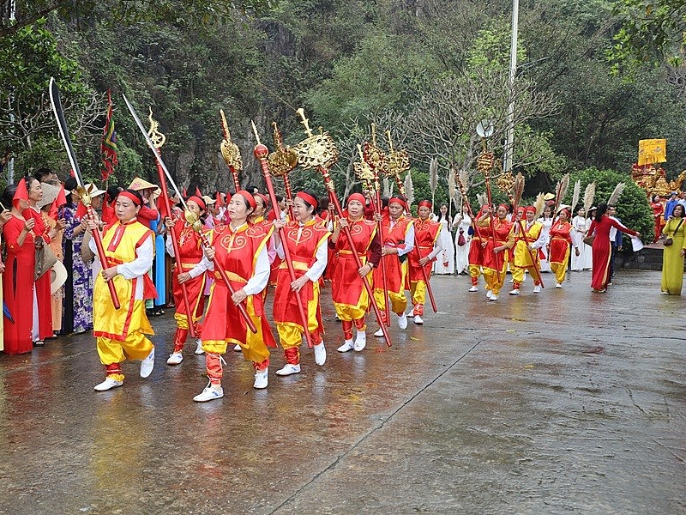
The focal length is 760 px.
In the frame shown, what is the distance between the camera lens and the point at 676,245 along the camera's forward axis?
14.2 metres

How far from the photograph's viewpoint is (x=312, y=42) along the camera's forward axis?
117 ft

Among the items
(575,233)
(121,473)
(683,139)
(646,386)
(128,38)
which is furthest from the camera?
(683,139)

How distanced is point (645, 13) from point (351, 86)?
60.1ft

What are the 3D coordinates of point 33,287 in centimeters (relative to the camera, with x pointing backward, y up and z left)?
(-793, -31, 323)

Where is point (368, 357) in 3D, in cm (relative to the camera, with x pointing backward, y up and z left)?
(-771, -101, -26)

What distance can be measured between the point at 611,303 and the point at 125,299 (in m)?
9.19

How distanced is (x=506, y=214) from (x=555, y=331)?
4425 mm

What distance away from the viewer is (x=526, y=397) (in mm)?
5996

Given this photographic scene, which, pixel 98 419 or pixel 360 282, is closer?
pixel 98 419

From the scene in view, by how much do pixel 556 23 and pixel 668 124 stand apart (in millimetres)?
6423

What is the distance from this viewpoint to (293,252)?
22.0 ft

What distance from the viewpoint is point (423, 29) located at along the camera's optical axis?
32.9 meters

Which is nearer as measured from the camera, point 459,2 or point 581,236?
point 581,236

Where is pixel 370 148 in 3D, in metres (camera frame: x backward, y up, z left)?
(-9.04, 1.28, -0.32)

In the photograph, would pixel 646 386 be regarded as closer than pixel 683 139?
Yes

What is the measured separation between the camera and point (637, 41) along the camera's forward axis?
1156 centimetres

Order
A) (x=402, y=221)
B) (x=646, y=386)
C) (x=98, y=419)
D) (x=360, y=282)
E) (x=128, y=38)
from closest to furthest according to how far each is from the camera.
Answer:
(x=98, y=419) → (x=646, y=386) → (x=360, y=282) → (x=402, y=221) → (x=128, y=38)

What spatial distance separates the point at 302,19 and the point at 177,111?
11.2m

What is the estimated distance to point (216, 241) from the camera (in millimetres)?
6009

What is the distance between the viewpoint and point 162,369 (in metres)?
7.03

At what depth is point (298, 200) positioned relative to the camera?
6.82m

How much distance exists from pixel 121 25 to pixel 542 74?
17106mm
